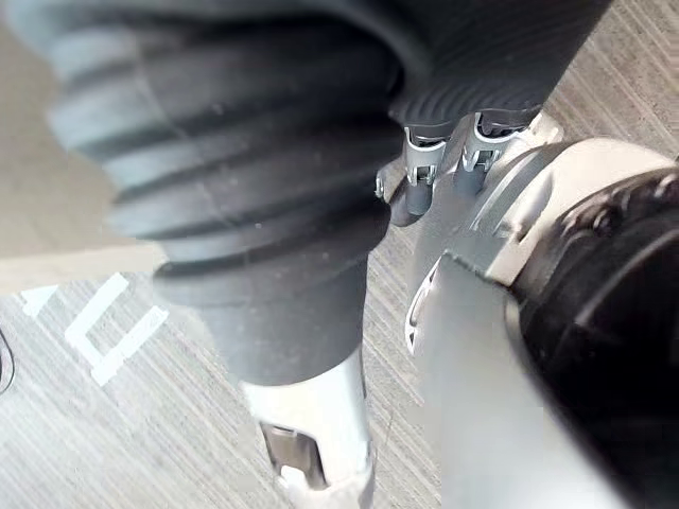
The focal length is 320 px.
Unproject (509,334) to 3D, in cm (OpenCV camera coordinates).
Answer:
(7.0, 2.6, 12.7)

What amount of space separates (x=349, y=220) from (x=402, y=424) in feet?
2.324

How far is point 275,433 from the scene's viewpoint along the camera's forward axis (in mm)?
75

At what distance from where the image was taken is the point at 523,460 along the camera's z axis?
10.5 centimetres

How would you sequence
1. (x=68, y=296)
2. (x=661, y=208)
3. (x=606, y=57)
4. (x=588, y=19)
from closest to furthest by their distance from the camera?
(x=588, y=19)
(x=661, y=208)
(x=606, y=57)
(x=68, y=296)

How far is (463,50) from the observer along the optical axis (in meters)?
0.065

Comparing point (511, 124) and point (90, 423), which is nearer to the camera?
point (511, 124)

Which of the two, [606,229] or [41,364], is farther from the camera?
[41,364]

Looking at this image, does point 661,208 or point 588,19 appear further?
point 661,208

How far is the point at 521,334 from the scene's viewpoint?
13.8 cm

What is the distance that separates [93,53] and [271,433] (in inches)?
3.07

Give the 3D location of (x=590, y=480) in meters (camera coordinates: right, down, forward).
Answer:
(0.071, 0.058, 0.087)

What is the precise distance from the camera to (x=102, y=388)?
0.787m

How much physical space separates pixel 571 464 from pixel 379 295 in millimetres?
525

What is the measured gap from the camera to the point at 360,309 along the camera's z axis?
72 mm

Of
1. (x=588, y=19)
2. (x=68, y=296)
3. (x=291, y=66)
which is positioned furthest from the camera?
(x=68, y=296)

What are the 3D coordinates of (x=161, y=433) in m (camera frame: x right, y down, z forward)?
(-0.416, 0.403, 0.785)

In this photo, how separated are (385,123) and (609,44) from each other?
0.658 metres

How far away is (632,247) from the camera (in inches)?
3.91

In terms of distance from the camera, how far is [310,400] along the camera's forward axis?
71 mm

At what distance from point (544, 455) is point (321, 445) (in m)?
0.074

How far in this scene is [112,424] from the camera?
0.808 metres
